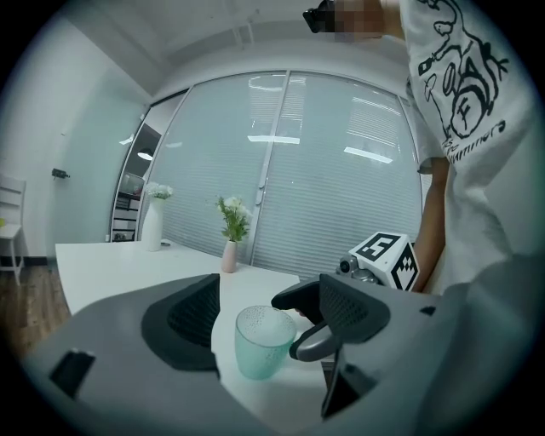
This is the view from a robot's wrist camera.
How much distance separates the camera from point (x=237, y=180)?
0.754 metres
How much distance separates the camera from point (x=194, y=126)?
0.875 metres
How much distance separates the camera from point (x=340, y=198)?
0.659 metres
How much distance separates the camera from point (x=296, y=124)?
0.739 metres
